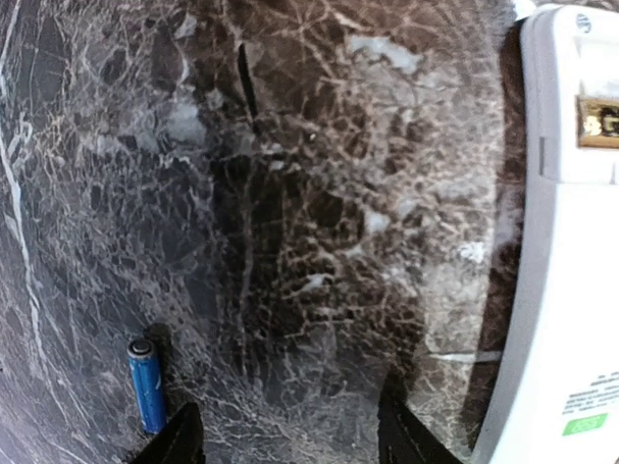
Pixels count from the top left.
Query: How far away from the fingertips is the blue battery?
Result: 2.0 inches.
